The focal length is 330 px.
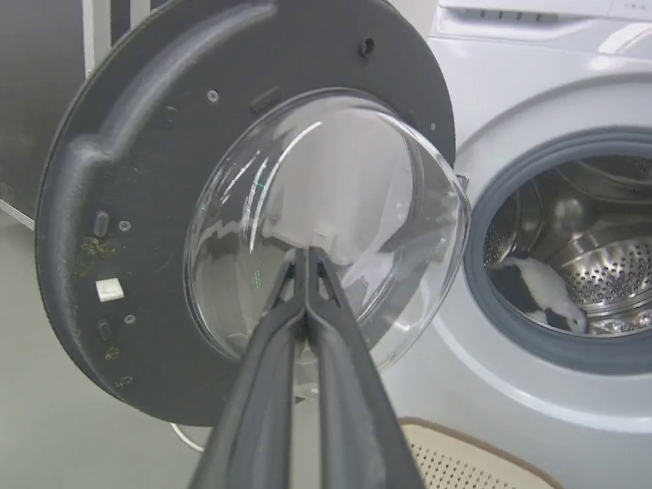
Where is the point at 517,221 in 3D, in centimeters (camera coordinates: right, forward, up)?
(45.6, 79.2, 5.4)

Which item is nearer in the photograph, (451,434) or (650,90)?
(650,90)

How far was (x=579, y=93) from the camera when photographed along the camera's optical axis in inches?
16.39

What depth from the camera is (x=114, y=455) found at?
563 mm

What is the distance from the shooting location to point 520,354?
0.525m

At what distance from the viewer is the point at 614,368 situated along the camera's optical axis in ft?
1.522

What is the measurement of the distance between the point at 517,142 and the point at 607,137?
0.100 meters

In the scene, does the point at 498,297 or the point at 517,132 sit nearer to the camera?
the point at 517,132

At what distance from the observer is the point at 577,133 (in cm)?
42.5

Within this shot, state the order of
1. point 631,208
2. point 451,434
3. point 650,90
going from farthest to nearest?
point 631,208, point 451,434, point 650,90

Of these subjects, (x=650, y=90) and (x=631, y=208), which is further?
(x=631, y=208)

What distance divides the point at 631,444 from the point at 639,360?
0.410ft

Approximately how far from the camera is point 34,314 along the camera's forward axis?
33.06 inches

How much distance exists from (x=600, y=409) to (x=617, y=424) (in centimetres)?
2.5

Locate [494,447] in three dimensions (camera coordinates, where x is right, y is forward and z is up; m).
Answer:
(0.273, 0.539, -0.330)

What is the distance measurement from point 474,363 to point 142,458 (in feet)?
1.978

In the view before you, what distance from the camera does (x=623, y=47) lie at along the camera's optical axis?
387 millimetres

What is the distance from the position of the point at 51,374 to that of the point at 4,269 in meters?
0.588

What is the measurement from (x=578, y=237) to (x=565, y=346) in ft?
1.195

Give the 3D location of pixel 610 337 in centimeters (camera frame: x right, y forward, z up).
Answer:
(43.0, 50.1, -14.1)

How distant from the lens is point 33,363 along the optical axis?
69.9 cm

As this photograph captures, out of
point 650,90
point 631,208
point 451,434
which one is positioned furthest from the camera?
point 631,208

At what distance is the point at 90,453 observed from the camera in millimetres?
555
